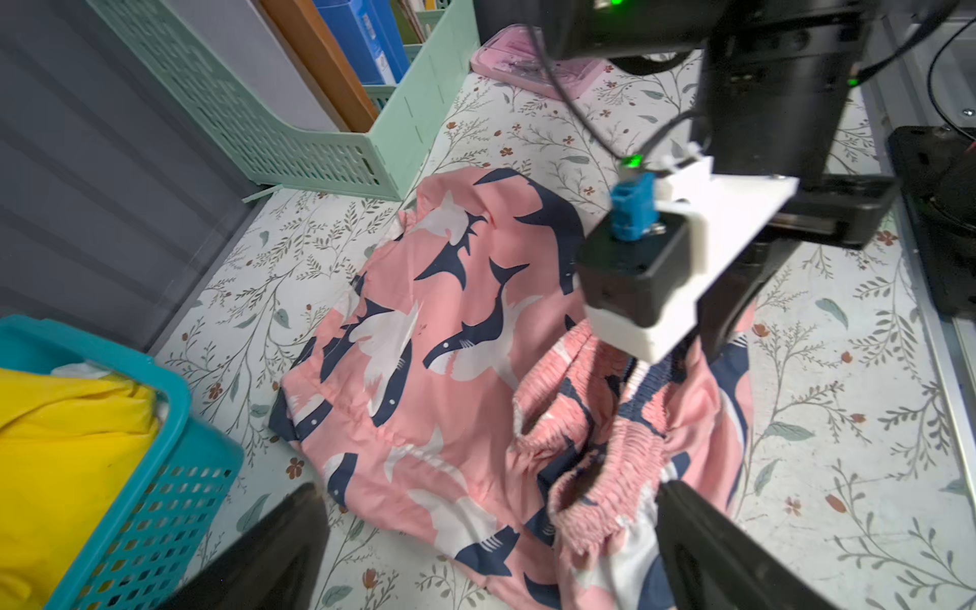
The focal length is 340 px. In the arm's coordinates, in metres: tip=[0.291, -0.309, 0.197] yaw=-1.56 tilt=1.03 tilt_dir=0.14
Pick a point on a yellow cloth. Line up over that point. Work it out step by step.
Yellow cloth: pixel (96, 452)
Where the gripper would land: (538, 513)
Error right in the picture ≈ -0.276 m
Error up in the picture ≈ 0.033 m
Picture right, in the arm's axes = (cos(yaw), sin(yaw)) = (cos(-1.56), sin(-1.56)) = (0.011, -1.000)
Picture up, in the arm's axes = (-sin(yaw), cos(yaw)) = (1.000, 0.011)
Move = error right × picture right + error up × picture up = -0.276 × (0.011, -1.000) + 0.033 × (1.000, 0.011) = (0.030, 0.276) m
Target = tip + move = (0.291, -0.309) + (0.030, 0.276) = (0.321, -0.033) m
Length of the move = √(0.030² + 0.276²) = 0.278 m
Lined up before moving (within 0.02 m)? 0.278 ≥ 0.02, so no
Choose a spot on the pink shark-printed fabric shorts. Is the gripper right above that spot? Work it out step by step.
Pink shark-printed fabric shorts: pixel (486, 430)
Where the gripper would land: (538, 513)
Error right in the picture ≈ -0.039 m
Error up in the picture ≈ 0.054 m
Picture right, in the arm's axes = (cos(yaw), sin(yaw)) = (cos(-1.56), sin(-1.56)) = (0.011, -1.000)
Picture up, in the arm's axes = (-sin(yaw), cos(yaw)) = (1.000, 0.011)
Move = error right × picture right + error up × picture up = -0.039 × (0.011, -1.000) + 0.054 × (1.000, 0.011) = (0.054, 0.040) m
Target = tip + move = (0.291, -0.309) + (0.054, 0.040) = (0.345, -0.269) m
Length of the move = √(0.054² + 0.040²) = 0.067 m
Lined up (within 0.02 m)? 0.067 ≥ 0.02, so no
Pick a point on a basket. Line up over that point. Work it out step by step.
Basket: pixel (130, 564)
Where the gripper would land: (538, 513)
Error right in the picture ≈ -0.267 m
Error up in the picture ≈ -0.026 m
Picture right, in the arm's axes = (cos(yaw), sin(yaw)) = (cos(-1.56), sin(-1.56)) = (0.011, -1.000)
Picture up, in the arm's axes = (-sin(yaw), cos(yaw)) = (1.000, 0.011)
Move = error right × picture right + error up × picture up = -0.267 × (0.011, -1.000) + (-0.026) × (1.000, 0.011) = (-0.029, 0.267) m
Target = tip + move = (0.291, -0.309) + (-0.029, 0.267) = (0.262, -0.042) m
Length of the move = √((-0.029)² + 0.267²) = 0.269 m
Lined up before moving (within 0.02 m)? 0.269 ≥ 0.02, so no
